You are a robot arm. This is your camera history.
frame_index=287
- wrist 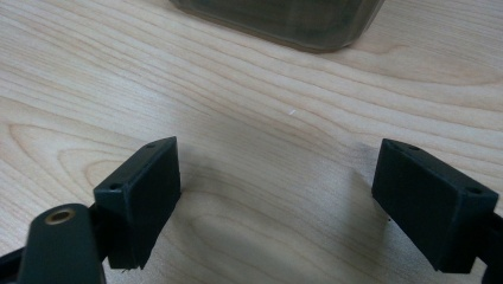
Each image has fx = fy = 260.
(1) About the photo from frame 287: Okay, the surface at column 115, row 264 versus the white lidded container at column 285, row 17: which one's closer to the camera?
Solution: the surface at column 115, row 264
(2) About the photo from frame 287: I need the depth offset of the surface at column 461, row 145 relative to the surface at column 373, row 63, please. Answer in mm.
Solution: -23 mm
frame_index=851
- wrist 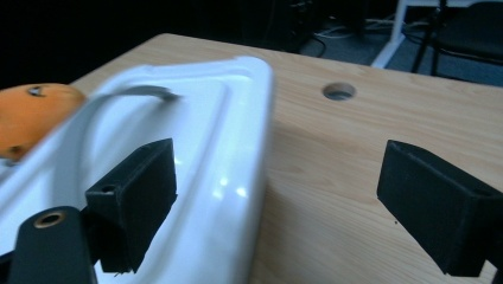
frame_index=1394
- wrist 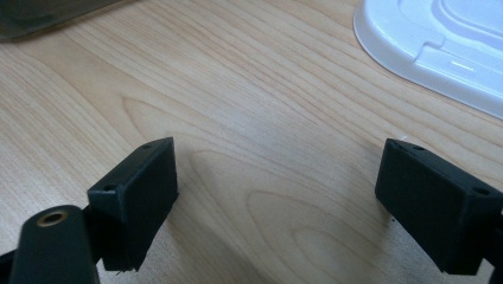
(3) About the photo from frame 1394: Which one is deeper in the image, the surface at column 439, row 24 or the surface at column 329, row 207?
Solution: the surface at column 439, row 24
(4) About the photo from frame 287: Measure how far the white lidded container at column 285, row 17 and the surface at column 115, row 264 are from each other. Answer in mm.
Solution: 130 mm
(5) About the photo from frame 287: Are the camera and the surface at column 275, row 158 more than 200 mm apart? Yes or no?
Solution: no
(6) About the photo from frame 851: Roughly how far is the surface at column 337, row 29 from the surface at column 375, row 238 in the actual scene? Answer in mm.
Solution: 1971 mm
